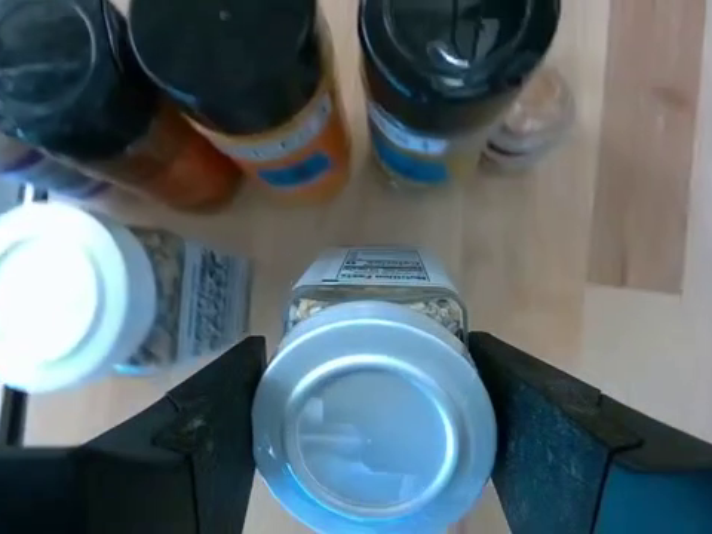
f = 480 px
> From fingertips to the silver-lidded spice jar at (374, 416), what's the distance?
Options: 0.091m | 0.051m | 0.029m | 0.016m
0.029m
